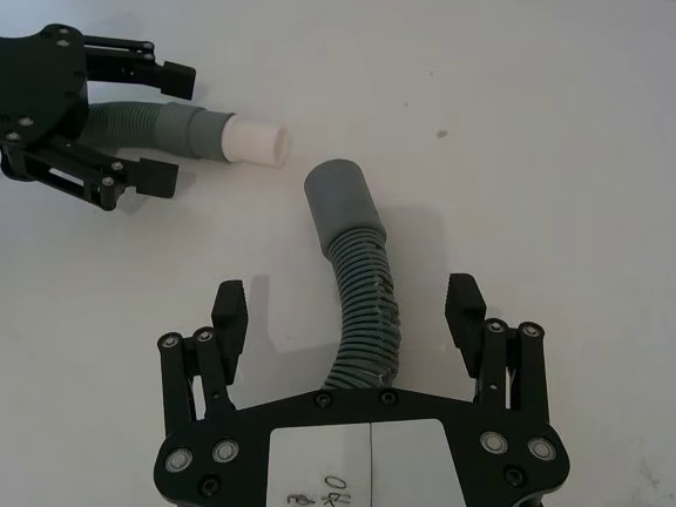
dist point (61, 210) to point (323, 338) in cm? My estimate is 15.7 cm.
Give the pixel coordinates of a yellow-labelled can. I don't see any yellow-labelled can in this image.
What's the spatial distance between point (45, 81) and point (636, 344) in cm? Estimated: 25.6 cm.
Does this frame include the smooth cuff? Yes or no? yes
